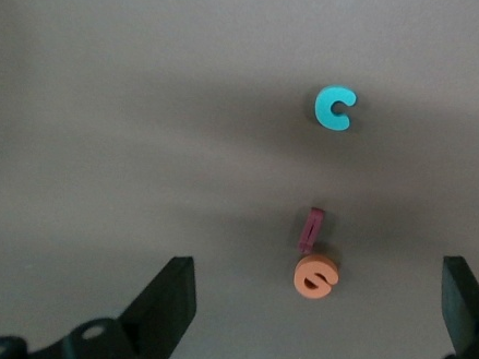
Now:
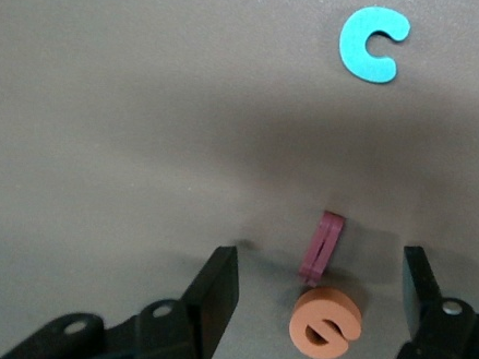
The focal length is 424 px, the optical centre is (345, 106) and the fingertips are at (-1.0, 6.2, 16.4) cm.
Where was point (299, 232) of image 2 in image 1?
[290, 206]
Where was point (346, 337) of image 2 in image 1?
[329, 283]
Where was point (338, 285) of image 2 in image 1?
[323, 252]
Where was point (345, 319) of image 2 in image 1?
[328, 272]
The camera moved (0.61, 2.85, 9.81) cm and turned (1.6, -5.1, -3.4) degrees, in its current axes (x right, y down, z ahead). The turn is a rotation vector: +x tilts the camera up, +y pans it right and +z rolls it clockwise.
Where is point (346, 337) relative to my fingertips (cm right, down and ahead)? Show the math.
In image 1: (329, 283)
Lens distortion: small
Without the rotation = (329, 283) rotated by (-1.6, 5.1, 3.4) degrees = (356, 297)
Shift in y = 297 - 337 = -40 px
Pixels from centre = 297 - 106 = 191 px
Depth = (focal length * move down - pixels from centre * move ahead) / shift = (424 * 2.85 - 191 * 9.81) / (-40) = (1208.4 - 1873.71) / (-40) = -665.31 / (-40) = 16.6 cm
Right of the camera = (x - centre x) * depth / focal length = (346 - 345) * 16.6 / 424 = 0.0 cm
Down from the camera = (y - centre y) * depth / focal length = (337 - 106) * 16.6 / 424 = 9.0 cm
From the fingertips = (right, down, depth) - fingertips = (0.0, 9.0, 16.6) - (-1.0, 6.2, 16.4) = (1.0, 2.8, 0.2) cm
Is that point where the fingertips would close? no
